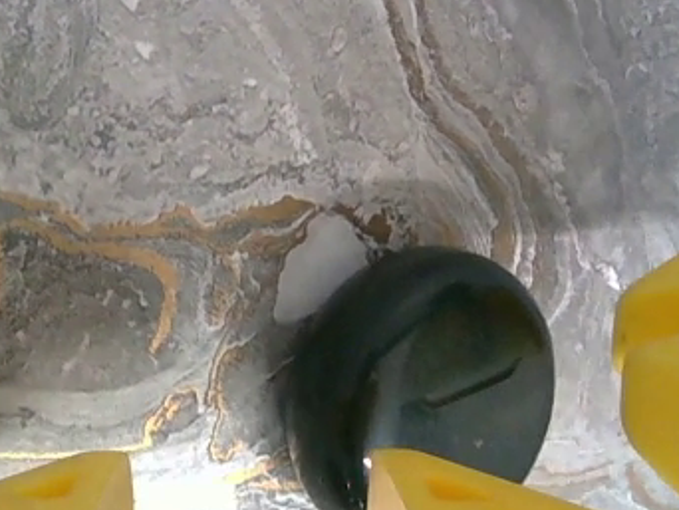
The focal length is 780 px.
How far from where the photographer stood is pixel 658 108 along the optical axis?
17.8 cm

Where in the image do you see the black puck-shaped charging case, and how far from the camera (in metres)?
(417,358), 0.119 metres

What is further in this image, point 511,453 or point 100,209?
point 511,453

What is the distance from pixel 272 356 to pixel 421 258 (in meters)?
0.028

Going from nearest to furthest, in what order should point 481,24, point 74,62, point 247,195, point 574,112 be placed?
point 74,62
point 247,195
point 481,24
point 574,112

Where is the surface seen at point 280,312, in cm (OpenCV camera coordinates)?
(-1.0, 0.9, 12.5)

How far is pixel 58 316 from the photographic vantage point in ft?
0.335

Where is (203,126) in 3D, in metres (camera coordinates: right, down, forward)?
(-0.020, -0.019, 0.110)

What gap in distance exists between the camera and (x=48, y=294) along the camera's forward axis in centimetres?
10.1

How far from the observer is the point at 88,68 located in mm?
98

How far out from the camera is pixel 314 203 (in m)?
0.125

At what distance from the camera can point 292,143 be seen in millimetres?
120

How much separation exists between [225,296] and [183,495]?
31mm

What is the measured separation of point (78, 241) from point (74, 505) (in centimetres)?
3.9

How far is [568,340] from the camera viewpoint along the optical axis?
172 millimetres

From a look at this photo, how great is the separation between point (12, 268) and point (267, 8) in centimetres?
5.2

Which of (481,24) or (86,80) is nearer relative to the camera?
(86,80)

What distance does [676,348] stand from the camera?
11.1 cm
